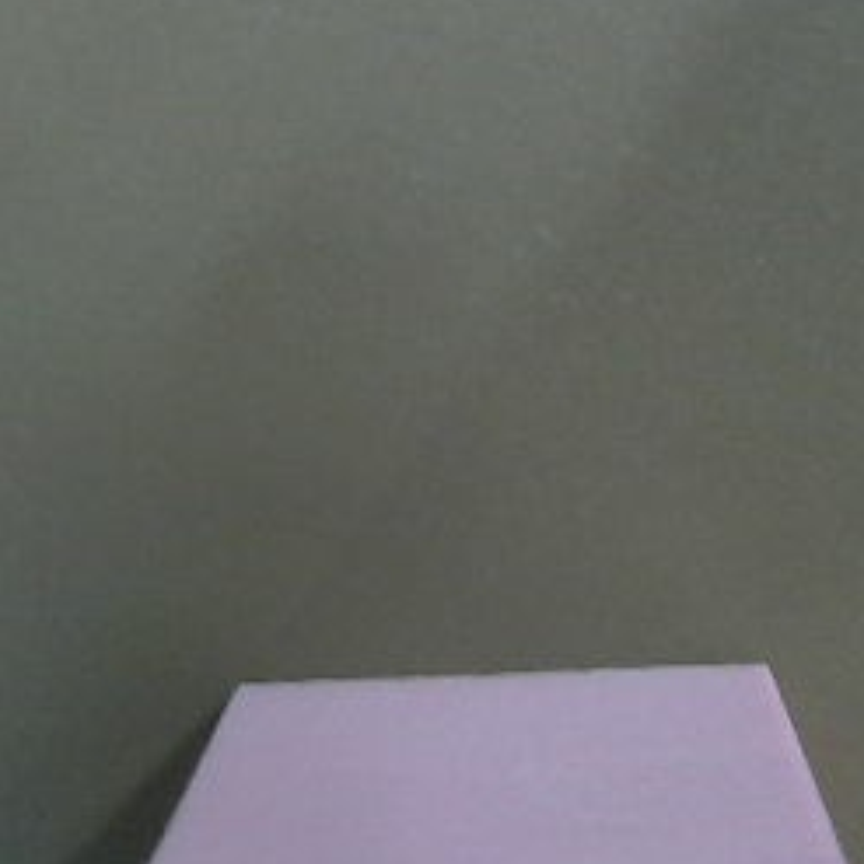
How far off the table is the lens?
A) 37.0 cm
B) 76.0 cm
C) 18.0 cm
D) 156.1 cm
C) 18.0 cm

